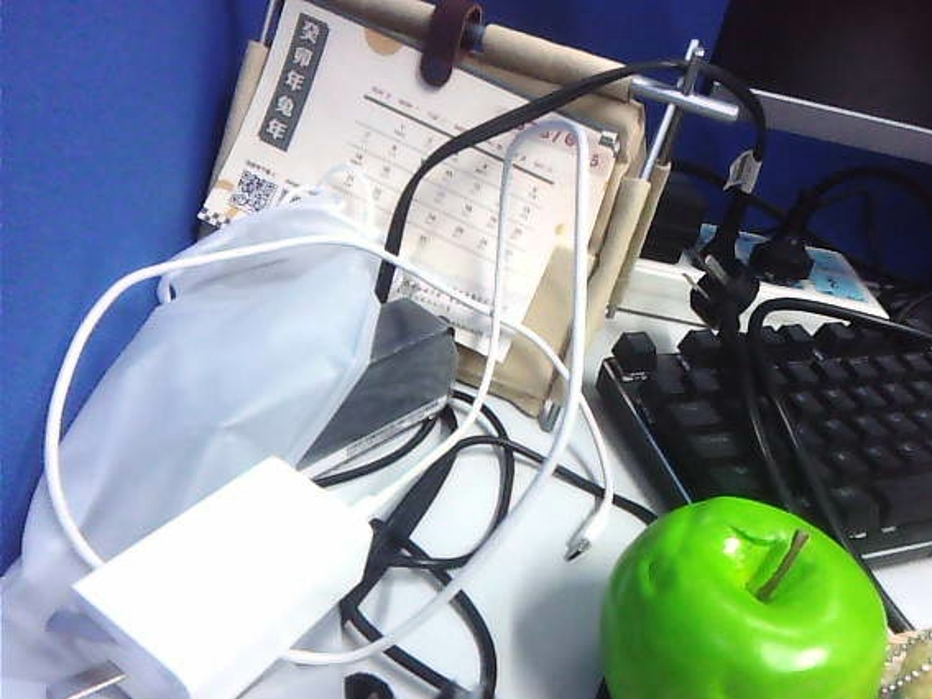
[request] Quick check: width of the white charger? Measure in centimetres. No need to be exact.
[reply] 5
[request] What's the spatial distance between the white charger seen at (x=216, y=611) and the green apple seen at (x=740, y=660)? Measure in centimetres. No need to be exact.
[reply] 14
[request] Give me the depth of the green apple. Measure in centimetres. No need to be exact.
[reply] 19
